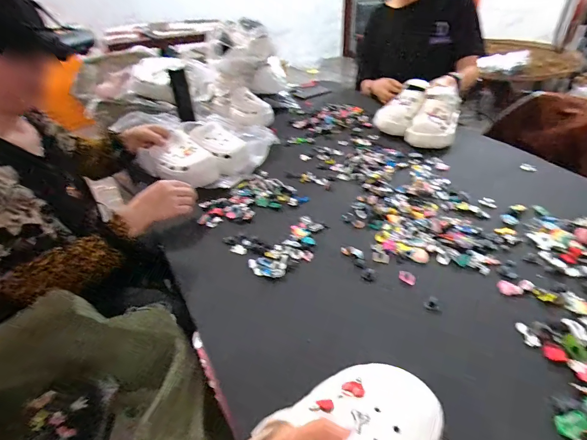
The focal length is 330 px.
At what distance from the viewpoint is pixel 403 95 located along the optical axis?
1.071m

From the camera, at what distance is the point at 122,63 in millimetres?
1298

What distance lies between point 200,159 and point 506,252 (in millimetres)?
694

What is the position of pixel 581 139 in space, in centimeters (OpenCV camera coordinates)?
(106.5, -29.6, 123.5)

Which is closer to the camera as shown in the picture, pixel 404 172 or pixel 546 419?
pixel 546 419

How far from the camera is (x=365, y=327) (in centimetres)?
55.0

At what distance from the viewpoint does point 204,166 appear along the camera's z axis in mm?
832

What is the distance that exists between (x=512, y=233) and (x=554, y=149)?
0.905m

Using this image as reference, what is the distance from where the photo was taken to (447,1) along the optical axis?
114.6cm

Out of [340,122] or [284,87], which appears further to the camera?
[284,87]

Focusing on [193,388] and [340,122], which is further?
[340,122]

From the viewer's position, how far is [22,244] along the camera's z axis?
23.93 inches

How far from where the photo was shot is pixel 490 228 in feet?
2.226

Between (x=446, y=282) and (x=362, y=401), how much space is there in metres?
0.319

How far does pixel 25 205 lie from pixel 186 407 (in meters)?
0.459

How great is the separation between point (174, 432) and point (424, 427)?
376mm

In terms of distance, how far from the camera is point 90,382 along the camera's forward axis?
2.052ft

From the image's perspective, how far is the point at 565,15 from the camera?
2.100 metres

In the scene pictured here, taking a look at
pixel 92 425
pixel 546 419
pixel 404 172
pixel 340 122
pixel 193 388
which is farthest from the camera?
pixel 340 122

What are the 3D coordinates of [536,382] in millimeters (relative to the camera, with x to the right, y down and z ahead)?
(319, 213, 438)

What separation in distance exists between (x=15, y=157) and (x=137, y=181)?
351mm

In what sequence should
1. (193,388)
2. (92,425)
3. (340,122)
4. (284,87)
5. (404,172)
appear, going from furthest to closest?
(284,87), (340,122), (404,172), (92,425), (193,388)

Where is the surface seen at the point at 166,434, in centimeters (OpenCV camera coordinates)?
(-18.9, 32.0, 49.8)
